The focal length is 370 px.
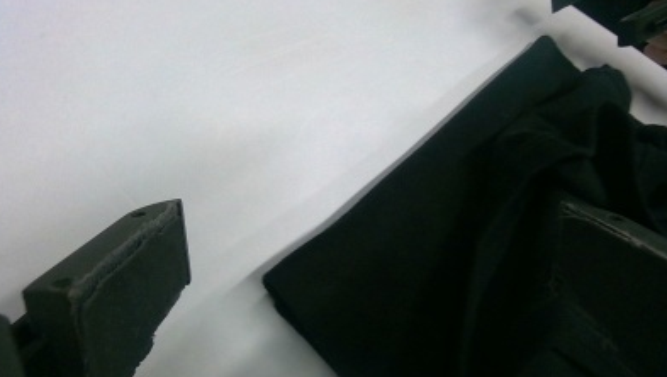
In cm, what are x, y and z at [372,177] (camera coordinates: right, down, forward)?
(1.9, -0.5, 17.6)

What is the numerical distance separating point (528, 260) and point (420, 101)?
0.382ft

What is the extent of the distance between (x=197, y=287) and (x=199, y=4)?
0.16 m

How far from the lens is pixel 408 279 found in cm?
14.4

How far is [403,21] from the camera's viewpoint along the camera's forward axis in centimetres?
28.2

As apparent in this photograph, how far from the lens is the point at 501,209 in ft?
0.51

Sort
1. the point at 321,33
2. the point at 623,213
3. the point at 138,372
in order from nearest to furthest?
the point at 138,372 < the point at 623,213 < the point at 321,33

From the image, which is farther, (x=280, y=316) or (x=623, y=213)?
(x=623, y=213)

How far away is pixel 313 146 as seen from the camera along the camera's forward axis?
0.17 m

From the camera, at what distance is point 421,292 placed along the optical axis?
143mm

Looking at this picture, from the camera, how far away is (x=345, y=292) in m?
0.13

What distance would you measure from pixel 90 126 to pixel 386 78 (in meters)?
0.16

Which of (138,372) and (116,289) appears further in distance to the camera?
(138,372)

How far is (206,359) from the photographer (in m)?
0.11

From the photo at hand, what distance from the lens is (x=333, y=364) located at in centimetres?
11.9

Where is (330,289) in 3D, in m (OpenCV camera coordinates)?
(-0.001, 0.036, 0.130)

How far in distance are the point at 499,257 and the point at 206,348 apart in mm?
120
